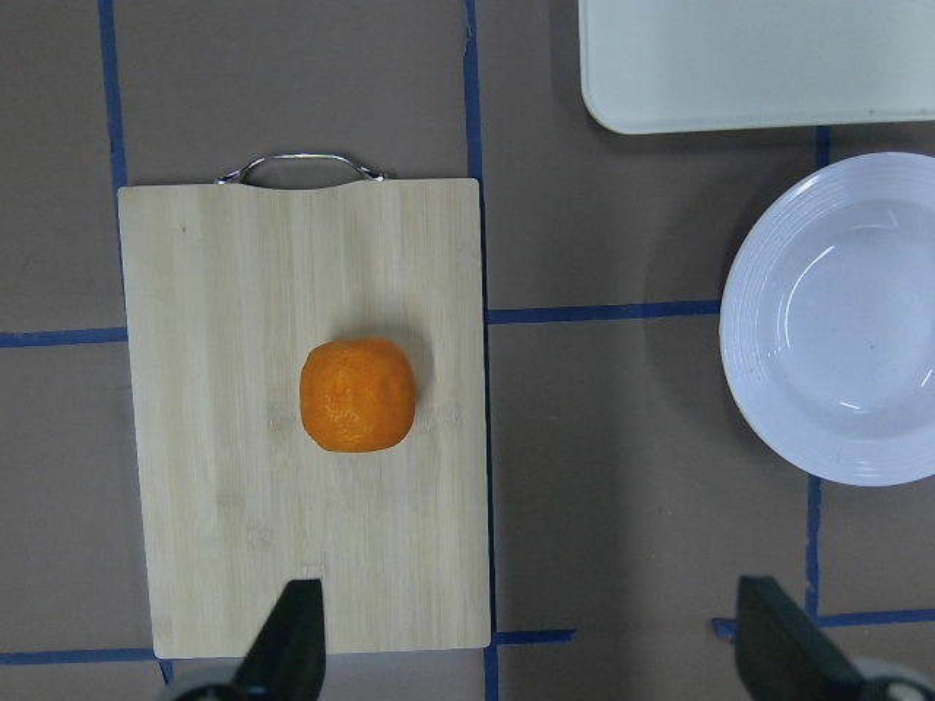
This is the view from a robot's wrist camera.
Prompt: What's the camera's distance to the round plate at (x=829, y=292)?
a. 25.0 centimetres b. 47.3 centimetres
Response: b

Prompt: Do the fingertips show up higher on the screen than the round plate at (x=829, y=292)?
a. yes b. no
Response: b

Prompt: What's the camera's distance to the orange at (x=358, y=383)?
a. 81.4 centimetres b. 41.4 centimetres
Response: b

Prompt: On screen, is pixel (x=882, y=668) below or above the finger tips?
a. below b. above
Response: a

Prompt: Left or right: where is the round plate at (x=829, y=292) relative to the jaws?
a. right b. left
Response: a

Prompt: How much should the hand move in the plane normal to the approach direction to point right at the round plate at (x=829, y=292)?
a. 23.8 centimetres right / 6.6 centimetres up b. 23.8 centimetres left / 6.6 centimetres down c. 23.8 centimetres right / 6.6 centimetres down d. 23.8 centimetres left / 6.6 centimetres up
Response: a

